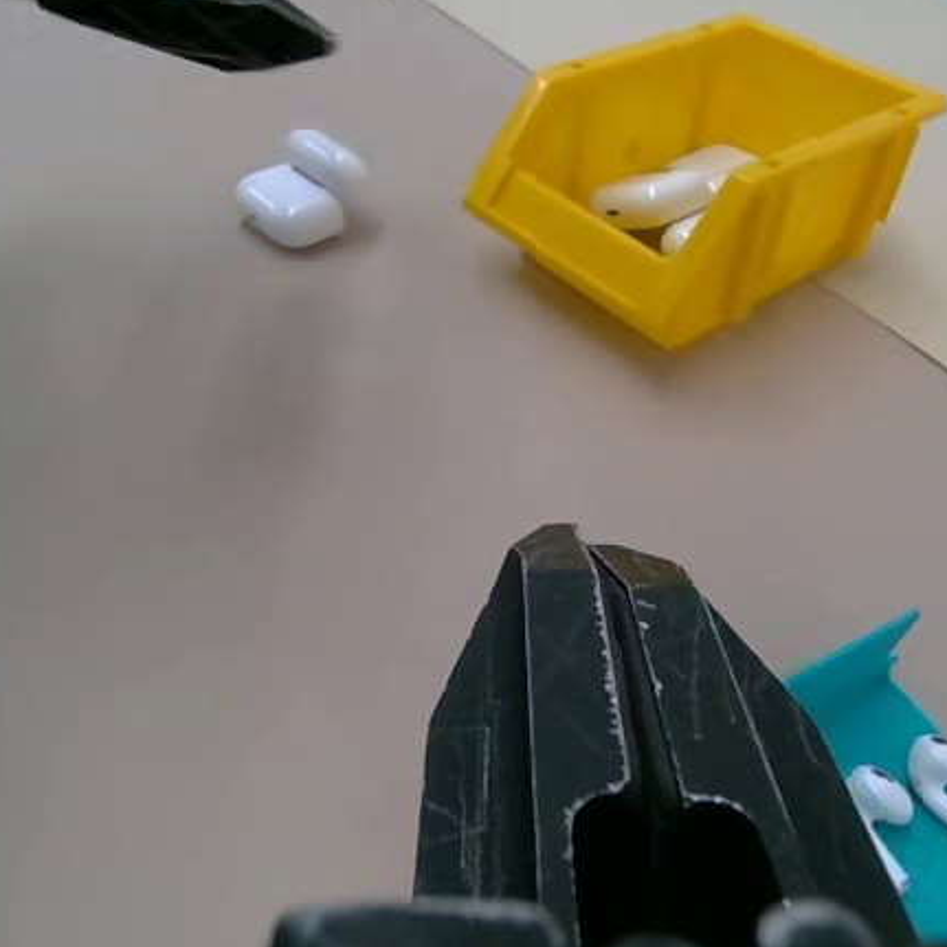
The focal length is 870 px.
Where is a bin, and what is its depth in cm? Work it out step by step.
Position in the image: (822, 220)
Edge pixels: (552, 68), (858, 254)
Size in pixels = sqrt((858 - 552)**2 + (254 - 68)**2) = 358 px
Actual size ~ 15.4 cm
Distance = focal length * actual size / size in pixels = 870 * 15.4 / 358 = 37.4 cm
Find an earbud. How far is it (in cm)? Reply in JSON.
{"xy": [939, 763], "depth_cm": 21.8}
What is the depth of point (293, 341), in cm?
33.1
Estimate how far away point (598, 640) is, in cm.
6.9
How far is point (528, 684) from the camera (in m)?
0.07
